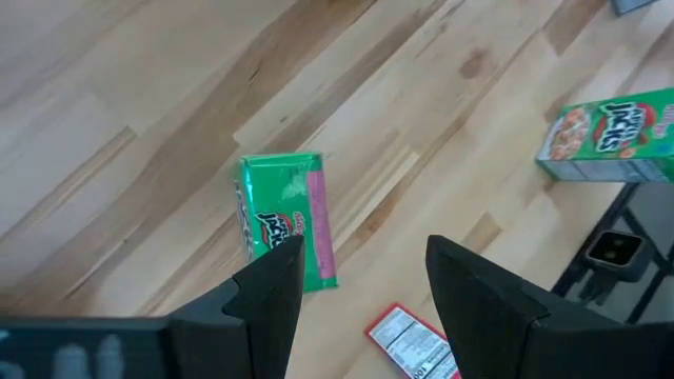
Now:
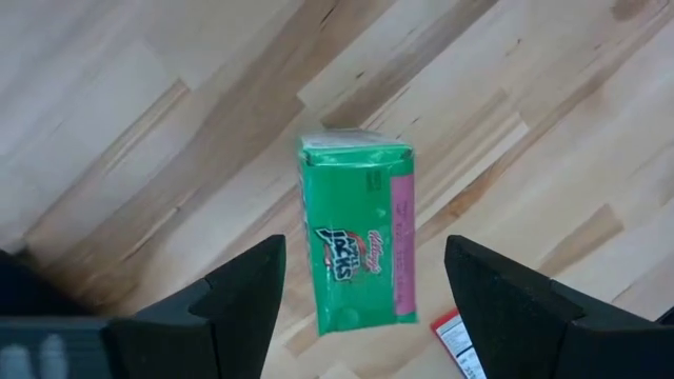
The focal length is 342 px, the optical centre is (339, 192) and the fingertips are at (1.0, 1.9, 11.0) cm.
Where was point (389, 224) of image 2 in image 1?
[308, 207]
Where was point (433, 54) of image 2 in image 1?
[339, 102]
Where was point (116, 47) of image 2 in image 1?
[66, 100]
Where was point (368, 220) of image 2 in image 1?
[292, 204]
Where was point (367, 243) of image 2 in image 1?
[293, 221]
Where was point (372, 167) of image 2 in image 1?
[292, 166]
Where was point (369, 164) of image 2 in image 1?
[290, 164]
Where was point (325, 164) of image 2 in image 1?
[259, 165]
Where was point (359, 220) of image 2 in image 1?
[286, 204]
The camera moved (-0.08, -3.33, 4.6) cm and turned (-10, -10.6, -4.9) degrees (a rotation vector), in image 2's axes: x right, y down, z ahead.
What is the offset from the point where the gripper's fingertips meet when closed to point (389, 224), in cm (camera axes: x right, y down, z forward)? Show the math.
Match in image 1: (308, 207)
Lens distortion: small
Without the rotation = (308, 207) rotated by (10, 10.6, 4.9) degrees = (373, 147)
Parallax in y = 147 - 224 = -77 px
Pixels from centre = 147 - 192 = -45 px
Depth = (focal length · move down - pixels from centre · move ahead) / parallax = (342 · (-3.33) - (-45) · 4.6) / (-77) = (-1138.86 - (-207)) / (-77) = -931.86 / (-77) = 12.1 cm
Right of the camera = (x - centre x) · depth / focal length = (389 - 339) · 12.1 / 342 = 1.8 cm
Down from the camera = (y - centre y) · depth / focal length = (224 - 192) · 12.1 / 342 = 1.1 cm
From the fingertips = (right, down, depth) - fingertips = (1.8, 1.1, 12.1) - (1.0, 1.9, 11.0) = (0.8, -0.8, 1.1) cm
Is that point where the fingertips would close? maybe
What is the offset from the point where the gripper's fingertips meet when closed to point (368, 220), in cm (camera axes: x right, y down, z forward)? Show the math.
Match in image 1: (292, 204)
Lens distortion: small
Without the rotation = (292, 204) rotated by (10, 10.6, 4.9) degrees = (357, 143)
Parallax in y = 143 - 220 = -77 px
Pixels from centre = 143 - 192 = -49 px
Depth = (focal length · move down - pixels from centre · move ahead) / parallax = (342 · (-3.33) - (-49) · 4.6) / (-77) = (-1138.86 - (-225.4)) / (-77) = -913.46 / (-77) = 11.9 cm
Right of the camera = (x - centre x) · depth / focal length = (368 - 339) · 11.9 / 342 = 1.0 cm
Down from the camera = (y - centre y) · depth / focal length = (220 - 192) · 11.9 / 342 = 1.0 cm
From the fingertips = (right, down, depth) - fingertips = (1.0, 1.0, 11.9) - (1.0, 1.9, 11.0) = (0.0, -0.9, 0.9) cm
Is that point where the fingertips would close? maybe
